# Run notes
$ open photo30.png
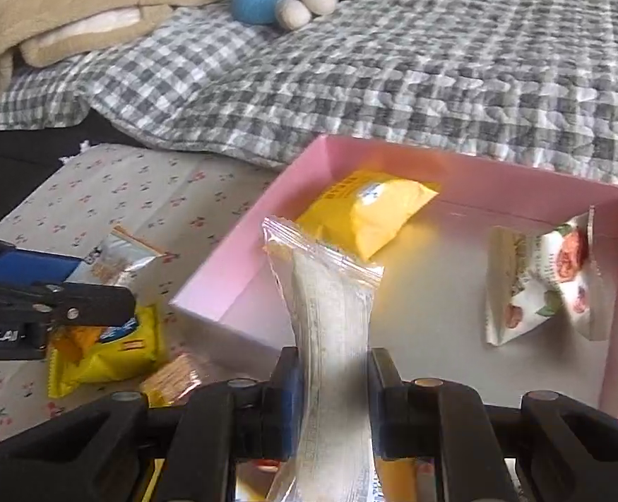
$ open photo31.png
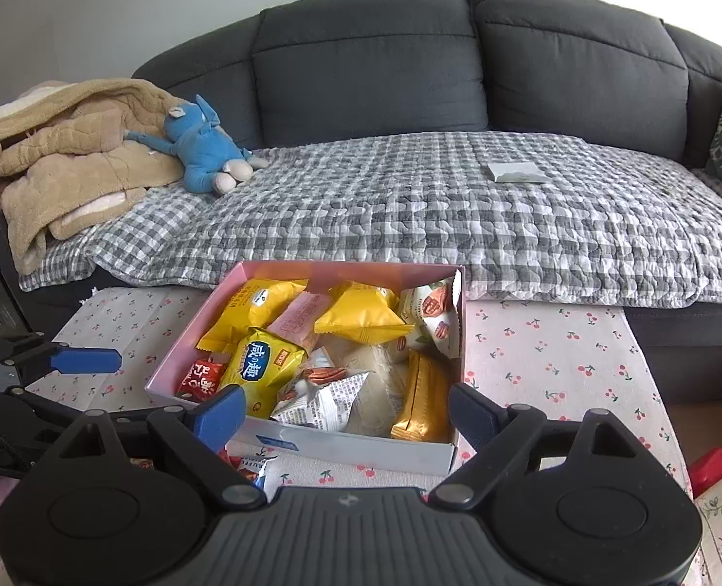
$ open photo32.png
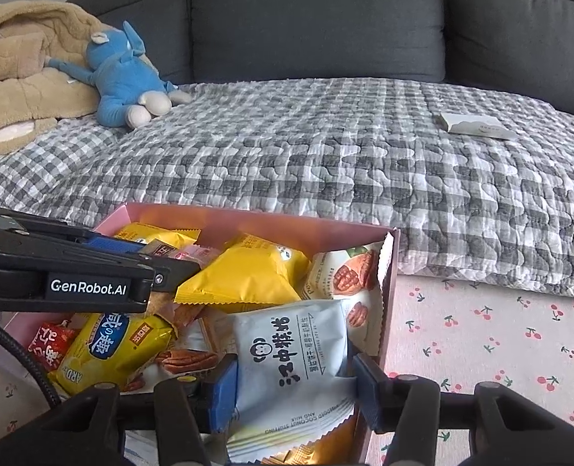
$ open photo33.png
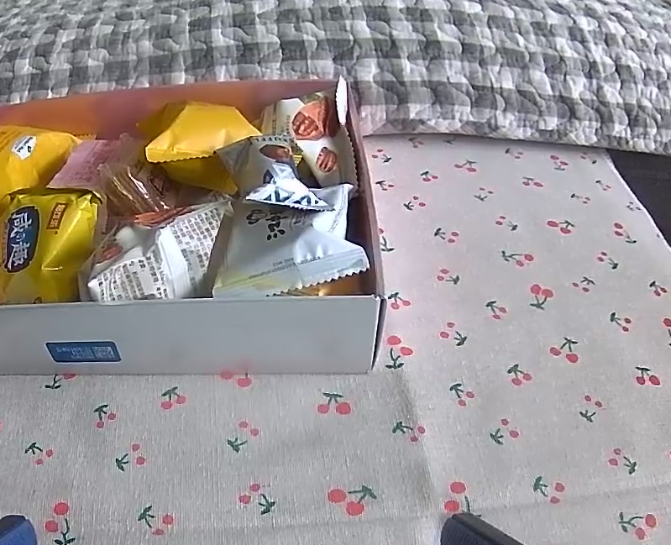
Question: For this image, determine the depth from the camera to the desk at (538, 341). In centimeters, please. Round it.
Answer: 29

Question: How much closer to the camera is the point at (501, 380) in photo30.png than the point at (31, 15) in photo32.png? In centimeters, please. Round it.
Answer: 38

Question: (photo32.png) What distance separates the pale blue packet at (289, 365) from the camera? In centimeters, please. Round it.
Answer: 13

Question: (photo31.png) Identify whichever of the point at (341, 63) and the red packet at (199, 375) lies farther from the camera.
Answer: point at (341, 63)

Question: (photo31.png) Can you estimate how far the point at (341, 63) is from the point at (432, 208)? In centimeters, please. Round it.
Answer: 57

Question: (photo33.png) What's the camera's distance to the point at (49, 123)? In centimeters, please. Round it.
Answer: 38

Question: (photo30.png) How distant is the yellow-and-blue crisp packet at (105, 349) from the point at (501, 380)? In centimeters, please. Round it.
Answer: 25

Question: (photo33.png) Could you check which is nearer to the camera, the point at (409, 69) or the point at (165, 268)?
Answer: point at (165, 268)

